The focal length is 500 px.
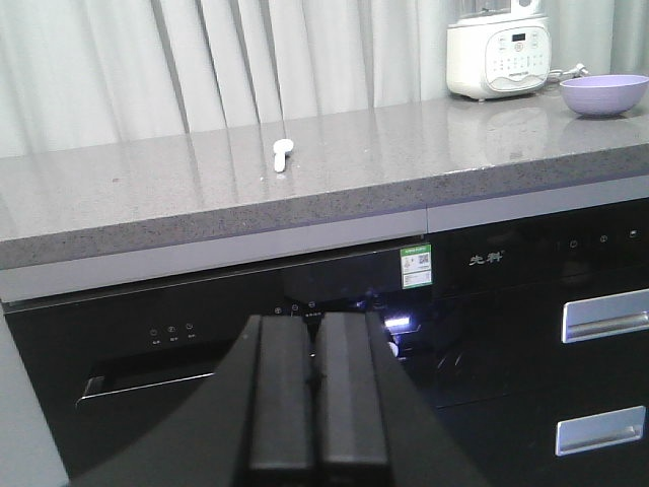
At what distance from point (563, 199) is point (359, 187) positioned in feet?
0.995

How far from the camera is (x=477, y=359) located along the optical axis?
0.811 metres

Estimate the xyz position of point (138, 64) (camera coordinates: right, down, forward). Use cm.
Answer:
(-41.4, -37.6, 119.9)

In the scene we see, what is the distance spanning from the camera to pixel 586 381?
33.60 inches

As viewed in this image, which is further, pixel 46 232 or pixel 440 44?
pixel 440 44

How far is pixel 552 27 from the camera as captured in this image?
1282 millimetres

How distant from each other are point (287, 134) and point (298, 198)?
43.5 cm

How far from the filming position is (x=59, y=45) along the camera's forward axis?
1170mm

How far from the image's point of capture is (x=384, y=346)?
0.338ft

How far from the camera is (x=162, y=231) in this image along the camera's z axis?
26.48 inches

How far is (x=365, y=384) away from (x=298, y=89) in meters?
1.216

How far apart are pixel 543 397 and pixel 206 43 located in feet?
3.375

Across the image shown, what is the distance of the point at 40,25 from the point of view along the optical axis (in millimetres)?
1150

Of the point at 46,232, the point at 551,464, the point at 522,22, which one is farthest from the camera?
the point at 522,22

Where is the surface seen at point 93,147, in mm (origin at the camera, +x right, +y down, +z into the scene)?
(-532, -182, 1226)

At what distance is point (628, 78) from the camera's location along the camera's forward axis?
888 millimetres

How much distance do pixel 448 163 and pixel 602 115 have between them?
1.116 feet

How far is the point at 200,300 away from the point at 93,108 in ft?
2.468

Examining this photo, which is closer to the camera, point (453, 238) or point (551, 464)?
point (453, 238)

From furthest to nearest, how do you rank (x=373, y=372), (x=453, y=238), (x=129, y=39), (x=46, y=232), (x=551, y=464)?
(x=129, y=39), (x=551, y=464), (x=453, y=238), (x=46, y=232), (x=373, y=372)

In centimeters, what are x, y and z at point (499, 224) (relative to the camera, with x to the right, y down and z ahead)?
(27.3, 0.4, 73.7)

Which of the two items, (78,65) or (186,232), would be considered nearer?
(186,232)

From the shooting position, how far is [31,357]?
698mm
